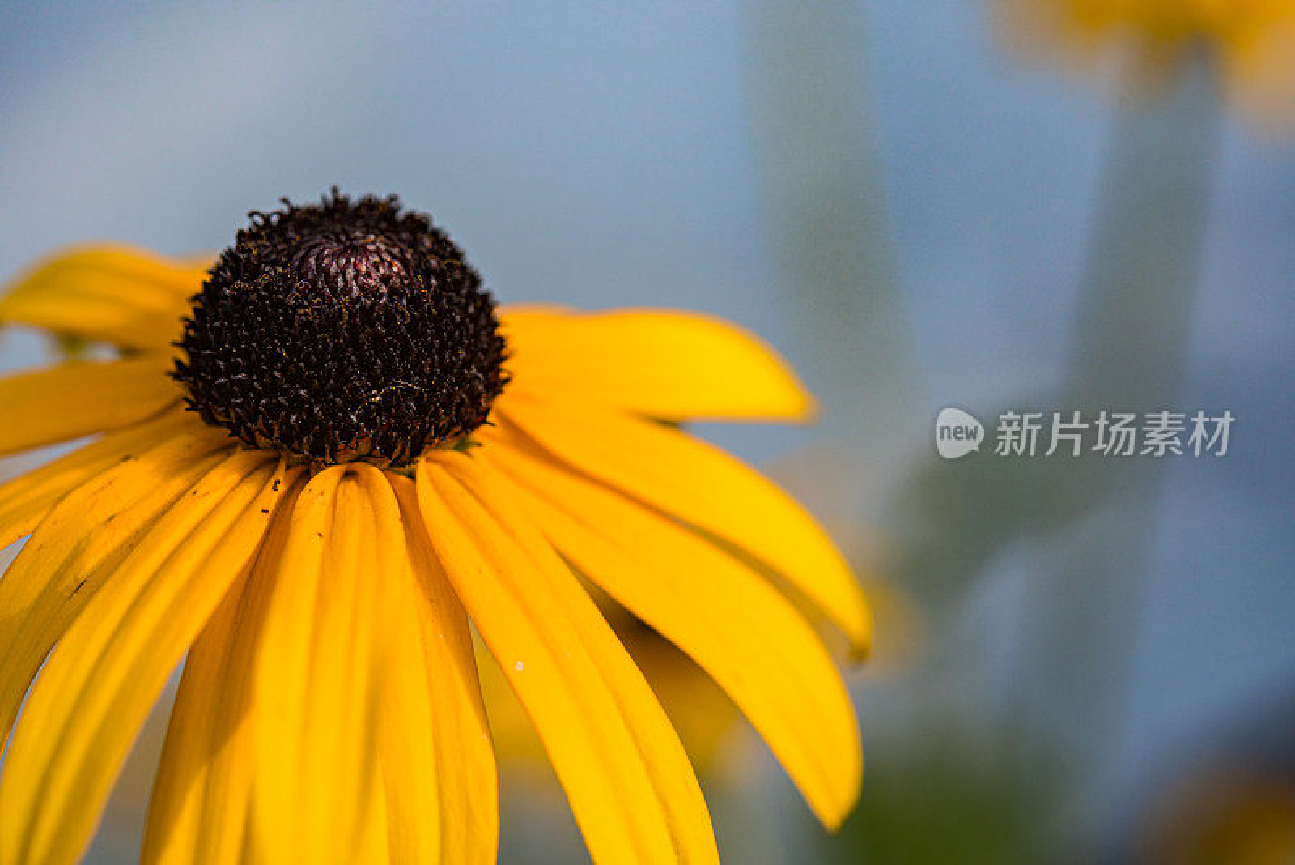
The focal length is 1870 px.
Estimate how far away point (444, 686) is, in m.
0.091
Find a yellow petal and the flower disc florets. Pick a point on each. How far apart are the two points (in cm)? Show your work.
Yellow petal: at (706, 621), depth ≈ 9.8 cm
Flower disc florets: at (343, 334), depth ≈ 9.9 cm
Difference in the image plane ≈ 2.4 cm
Depth difference = 9.9 − 9.8 = 0.1 cm
Straight-line distance = √(difference in the image plane² + depth difference²) = √(2.4² + 0.1²) = 2.4 cm
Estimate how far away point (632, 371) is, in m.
0.113
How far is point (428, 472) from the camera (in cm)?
9.9
